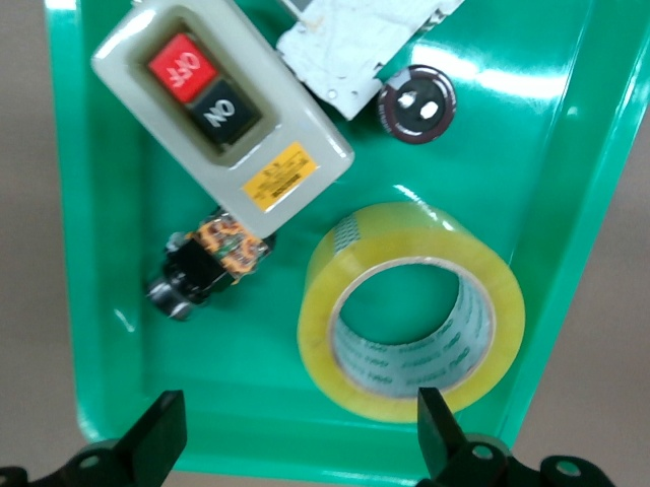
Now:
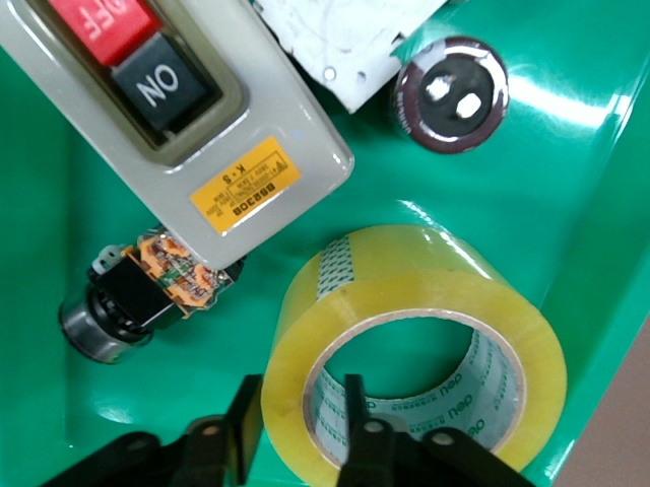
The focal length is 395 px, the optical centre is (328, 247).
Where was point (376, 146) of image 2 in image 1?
[370, 143]
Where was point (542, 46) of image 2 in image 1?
[489, 58]
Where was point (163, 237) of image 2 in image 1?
[217, 221]
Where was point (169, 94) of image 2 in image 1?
[228, 118]
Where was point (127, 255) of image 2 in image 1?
[191, 236]
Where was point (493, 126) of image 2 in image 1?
[448, 121]
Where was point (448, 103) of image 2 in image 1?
[414, 110]
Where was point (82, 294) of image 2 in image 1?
[159, 269]
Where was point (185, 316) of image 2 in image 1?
[235, 281]
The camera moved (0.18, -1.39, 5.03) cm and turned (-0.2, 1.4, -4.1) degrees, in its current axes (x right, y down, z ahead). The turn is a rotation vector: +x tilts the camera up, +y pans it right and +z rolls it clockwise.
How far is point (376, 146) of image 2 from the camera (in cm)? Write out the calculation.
In image 1: (370, 143)
Lens distortion: small
With the camera's turn undone = (370, 143) rotated by (0.2, -1.4, 4.1) degrees = (368, 145)
Disparity in x = 368 − 376 = -8 px, too small to triangulate
Estimated depth ≈ 15.8 cm
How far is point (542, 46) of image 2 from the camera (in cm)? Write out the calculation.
In image 1: (489, 58)
Lens distortion: small
With the camera's turn undone = (489, 58) rotated by (0.2, -1.4, 4.1) degrees = (491, 70)
Disparity in x = 491 − 542 = -51 px
Pixels from centre = 491 − 328 = 163 px
Depth = (focal length × move right − pixels from centre × move ahead) / disparity = (395 × 0.18 − 163 × 5.03) / (-51) = (71.1 − 819.89) / (-51) = -748.79 / (-51) = 14.7 cm
